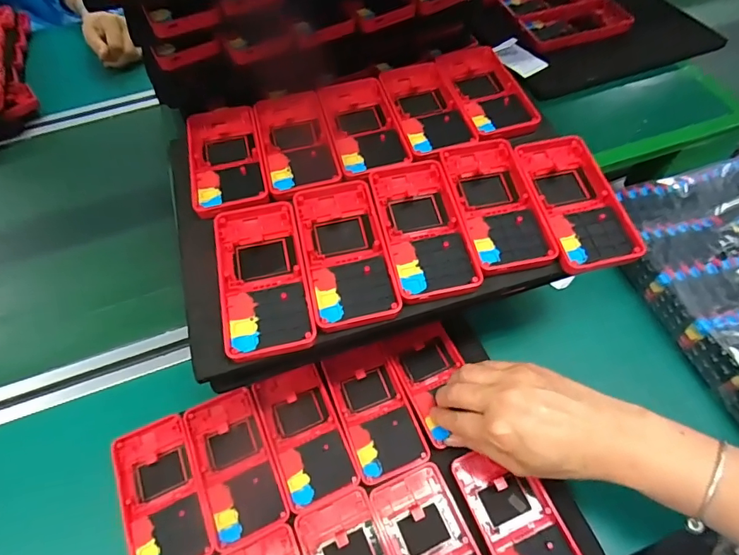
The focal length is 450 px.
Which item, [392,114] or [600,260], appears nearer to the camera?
[600,260]

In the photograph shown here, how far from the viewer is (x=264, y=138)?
42.1 cm

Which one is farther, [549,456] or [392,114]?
[392,114]

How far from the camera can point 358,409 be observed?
42.0cm

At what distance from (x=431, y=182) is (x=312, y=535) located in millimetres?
302

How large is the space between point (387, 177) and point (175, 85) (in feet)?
0.810

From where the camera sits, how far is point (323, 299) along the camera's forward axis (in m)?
0.329

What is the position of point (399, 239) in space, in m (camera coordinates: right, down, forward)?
(0.023, -0.030, 0.354)

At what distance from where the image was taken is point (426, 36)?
0.523 m

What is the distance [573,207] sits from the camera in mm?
367

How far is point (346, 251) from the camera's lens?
353 mm

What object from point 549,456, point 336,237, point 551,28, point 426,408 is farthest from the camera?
point 551,28

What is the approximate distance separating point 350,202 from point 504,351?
9.37 inches

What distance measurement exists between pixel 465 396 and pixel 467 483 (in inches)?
3.11

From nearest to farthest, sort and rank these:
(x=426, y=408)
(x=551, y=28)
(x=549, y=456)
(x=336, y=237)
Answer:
(x=549, y=456)
(x=336, y=237)
(x=426, y=408)
(x=551, y=28)

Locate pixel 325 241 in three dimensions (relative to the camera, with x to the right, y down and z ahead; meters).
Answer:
(-0.035, -0.029, 0.363)

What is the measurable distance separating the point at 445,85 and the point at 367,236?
195 millimetres

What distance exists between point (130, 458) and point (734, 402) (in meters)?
0.539

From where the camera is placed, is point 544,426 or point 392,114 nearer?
point 544,426

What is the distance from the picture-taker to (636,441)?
311 millimetres

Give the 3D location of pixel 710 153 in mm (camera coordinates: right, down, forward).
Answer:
(387, -141, 514)

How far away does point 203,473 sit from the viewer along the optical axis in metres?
0.388

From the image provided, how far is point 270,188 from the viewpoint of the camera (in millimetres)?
382
